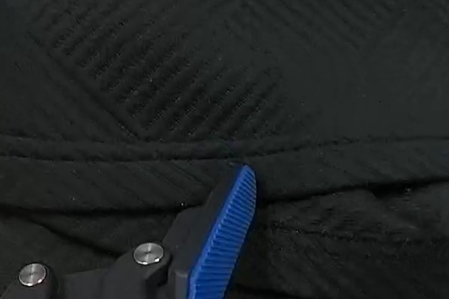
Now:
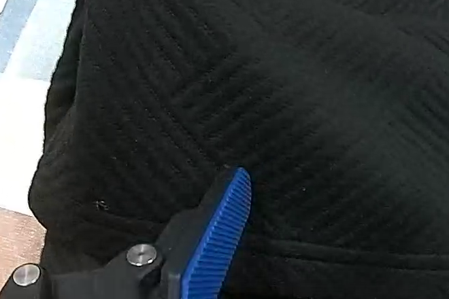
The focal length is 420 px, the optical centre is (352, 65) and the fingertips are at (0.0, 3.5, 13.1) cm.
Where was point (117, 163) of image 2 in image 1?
[0, 124]
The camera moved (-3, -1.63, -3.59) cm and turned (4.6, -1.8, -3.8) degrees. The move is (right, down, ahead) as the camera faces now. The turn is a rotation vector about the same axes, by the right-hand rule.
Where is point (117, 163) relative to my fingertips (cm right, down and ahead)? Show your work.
Same point in image 1: (0, 124)
Lens distortion: too large to triangulate
Estimated depth ≈ 12.5 cm
Right of the camera ≈ -8.1 cm
Down from the camera ≈ 3.4 cm
From the fingertips = (right, down, depth) − fingertips = (-8.1, 3.4, 12.5) − (0.0, 3.5, 13.1) = (-8.1, -0.1, -0.6) cm
Between the fingers? no
